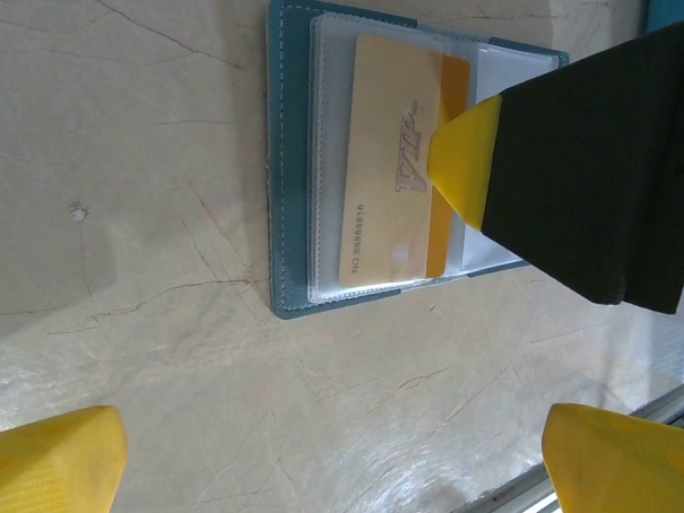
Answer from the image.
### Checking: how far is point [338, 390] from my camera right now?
183 mm

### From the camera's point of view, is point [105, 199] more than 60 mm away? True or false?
true

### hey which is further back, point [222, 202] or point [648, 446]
point [222, 202]

